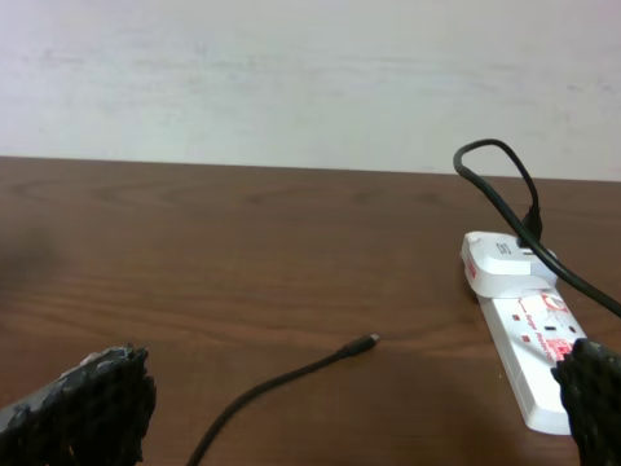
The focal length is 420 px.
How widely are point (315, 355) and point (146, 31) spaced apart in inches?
18.35

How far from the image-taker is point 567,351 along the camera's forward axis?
268mm

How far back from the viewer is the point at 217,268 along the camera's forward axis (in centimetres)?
40.7

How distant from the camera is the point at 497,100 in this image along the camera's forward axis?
53.3 centimetres

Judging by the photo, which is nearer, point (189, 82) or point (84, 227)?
point (84, 227)

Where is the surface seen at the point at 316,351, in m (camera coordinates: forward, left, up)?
(0.314, -0.005, -0.088)

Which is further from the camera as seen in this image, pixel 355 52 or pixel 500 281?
pixel 355 52

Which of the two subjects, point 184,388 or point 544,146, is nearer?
point 184,388

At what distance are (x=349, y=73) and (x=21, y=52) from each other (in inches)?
16.99

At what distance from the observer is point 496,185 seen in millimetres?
553

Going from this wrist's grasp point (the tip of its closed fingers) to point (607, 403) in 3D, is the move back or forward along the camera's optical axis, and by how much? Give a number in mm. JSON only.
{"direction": "back", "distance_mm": 23}

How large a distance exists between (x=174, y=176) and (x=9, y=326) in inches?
11.46

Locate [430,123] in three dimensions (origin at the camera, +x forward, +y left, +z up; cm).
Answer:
(55.9, -16.4, 14.9)

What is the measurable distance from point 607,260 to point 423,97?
29.4cm

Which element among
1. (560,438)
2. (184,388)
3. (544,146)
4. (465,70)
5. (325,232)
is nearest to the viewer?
(560,438)

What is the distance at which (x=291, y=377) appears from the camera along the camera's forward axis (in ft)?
0.967

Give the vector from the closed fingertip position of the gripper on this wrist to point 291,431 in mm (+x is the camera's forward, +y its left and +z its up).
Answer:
(165, 19, -88)

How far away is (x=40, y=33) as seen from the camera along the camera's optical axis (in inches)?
22.12

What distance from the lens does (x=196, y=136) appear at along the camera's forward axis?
0.607 meters

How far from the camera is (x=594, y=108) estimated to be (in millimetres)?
524

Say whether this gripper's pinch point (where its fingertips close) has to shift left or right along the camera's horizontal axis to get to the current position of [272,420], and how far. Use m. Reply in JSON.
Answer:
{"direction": "left", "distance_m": 0.031}

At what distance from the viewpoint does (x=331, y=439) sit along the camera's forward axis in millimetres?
253

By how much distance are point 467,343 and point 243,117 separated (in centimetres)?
42.3

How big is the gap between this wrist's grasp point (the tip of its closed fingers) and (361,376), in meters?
0.211

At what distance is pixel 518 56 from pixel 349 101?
0.219 metres

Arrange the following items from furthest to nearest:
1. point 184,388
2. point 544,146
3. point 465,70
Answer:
1. point 544,146
2. point 465,70
3. point 184,388

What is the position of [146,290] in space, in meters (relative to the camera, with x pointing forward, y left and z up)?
(0.384, 0.144, -0.051)
